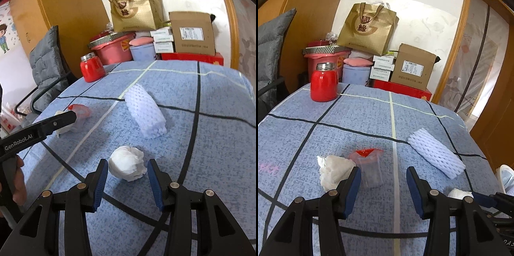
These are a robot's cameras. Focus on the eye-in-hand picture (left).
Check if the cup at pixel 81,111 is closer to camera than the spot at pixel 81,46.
yes
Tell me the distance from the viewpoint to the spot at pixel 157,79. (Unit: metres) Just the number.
0.272
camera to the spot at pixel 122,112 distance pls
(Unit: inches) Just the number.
8.5
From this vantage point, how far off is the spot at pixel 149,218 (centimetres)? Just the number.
8.9
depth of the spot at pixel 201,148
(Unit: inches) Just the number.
4.9
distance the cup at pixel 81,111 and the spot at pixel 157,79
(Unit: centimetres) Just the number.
18.9
